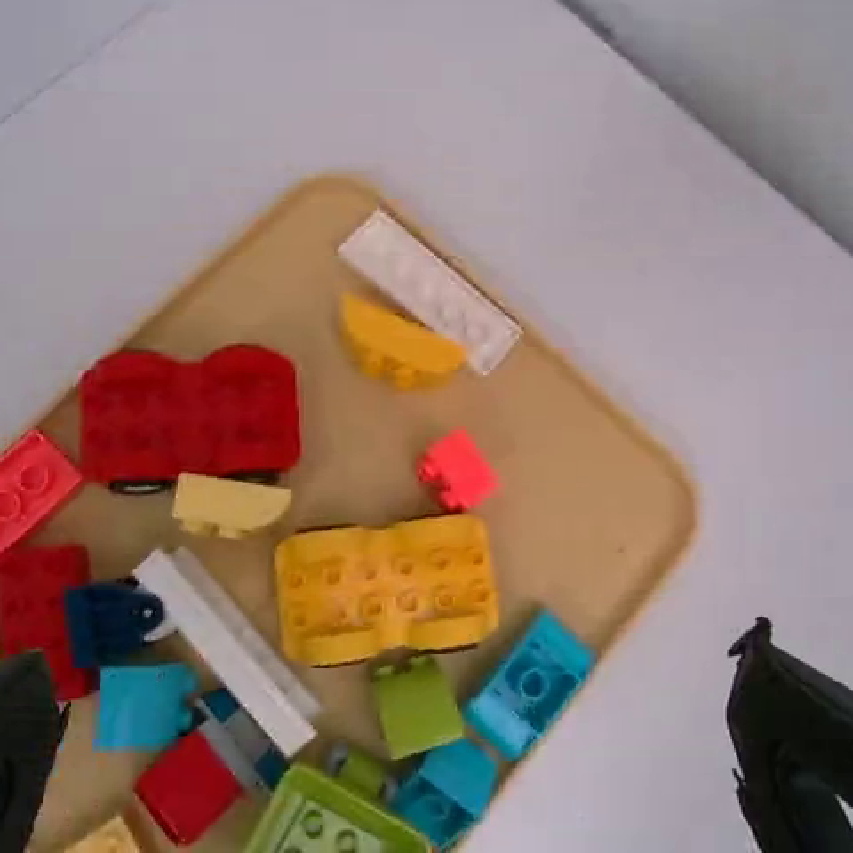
1. Looking at this frame, how far are the fingertips from the white long block at x=430, y=290 in inches?
10.8 inches.
2. Fingertips to the small red block at x=461, y=470: how far in inches?
8.7 inches.
